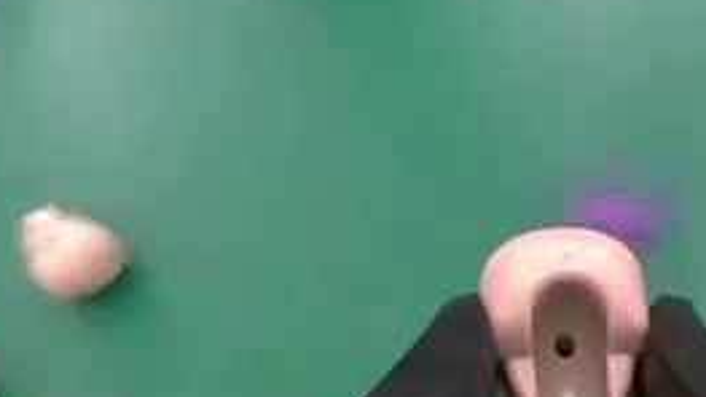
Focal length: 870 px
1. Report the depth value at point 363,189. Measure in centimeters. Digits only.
25.5
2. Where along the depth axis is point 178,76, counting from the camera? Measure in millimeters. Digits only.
305
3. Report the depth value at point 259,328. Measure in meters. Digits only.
0.236
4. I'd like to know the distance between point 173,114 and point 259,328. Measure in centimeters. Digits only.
9.1
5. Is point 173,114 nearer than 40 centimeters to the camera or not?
Yes.
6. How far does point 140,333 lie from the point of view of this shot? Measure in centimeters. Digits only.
24.8
